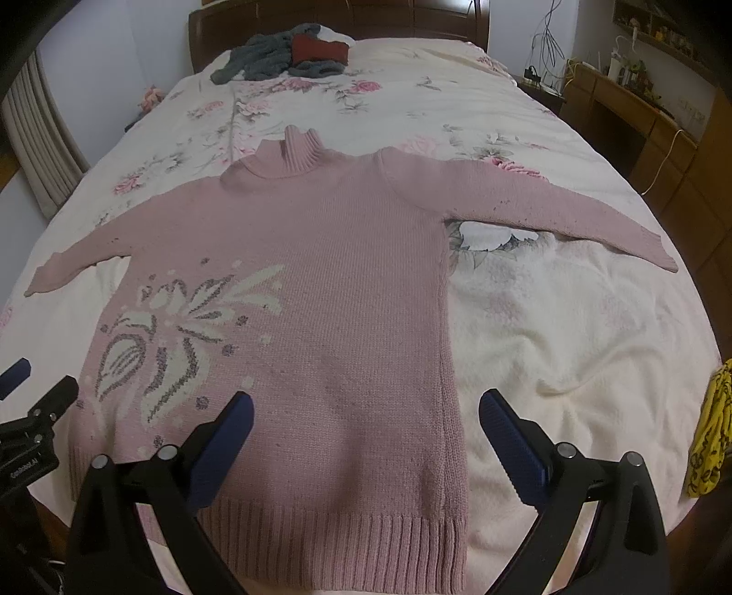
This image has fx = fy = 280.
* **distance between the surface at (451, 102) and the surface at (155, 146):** 0.833 m.
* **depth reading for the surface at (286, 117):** 0.551 m.
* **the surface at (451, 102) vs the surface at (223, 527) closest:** The surface at (223, 527).
